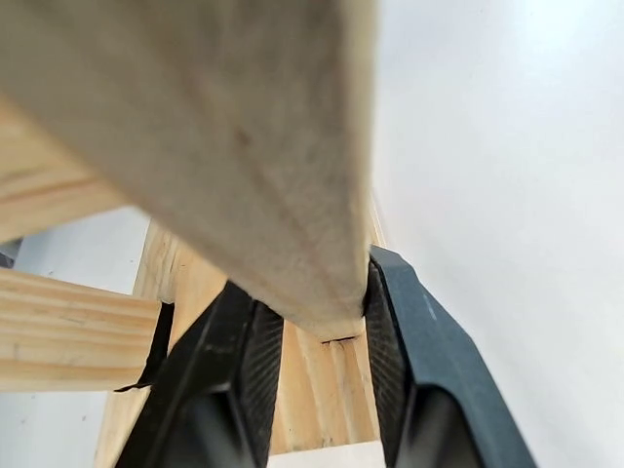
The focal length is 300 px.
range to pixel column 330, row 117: 4.3 cm
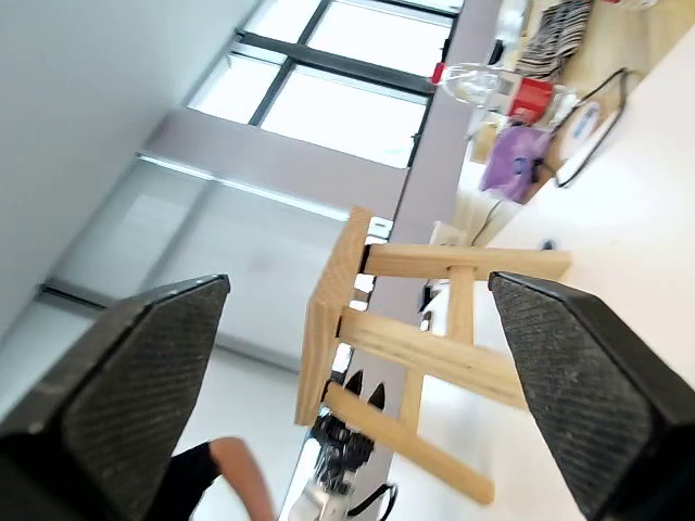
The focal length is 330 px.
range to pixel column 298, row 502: 43.9 cm
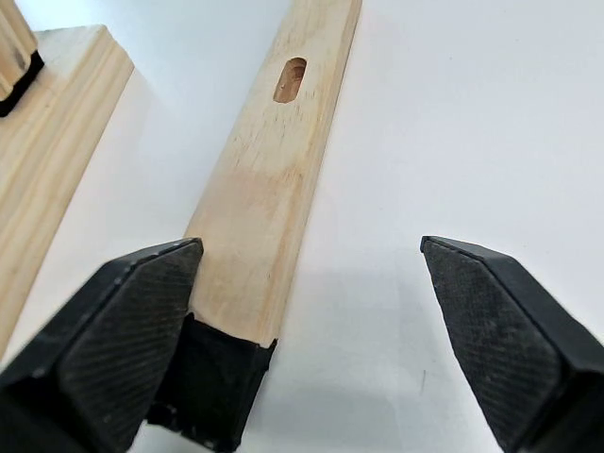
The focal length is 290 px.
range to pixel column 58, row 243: 12.9 cm
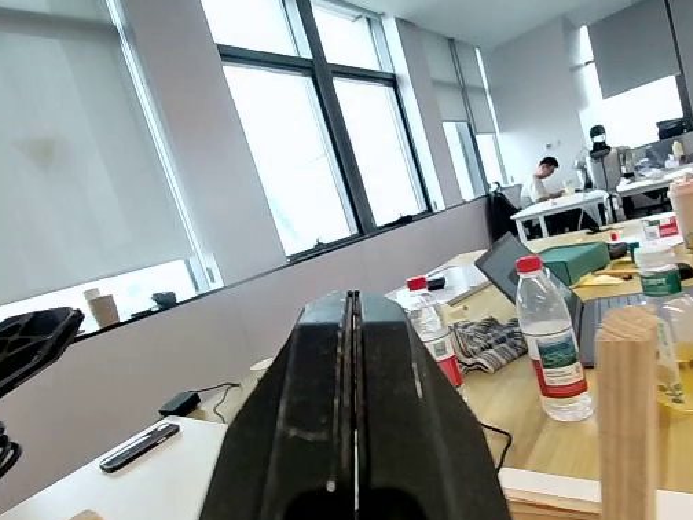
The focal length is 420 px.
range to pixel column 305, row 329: 7.4 cm
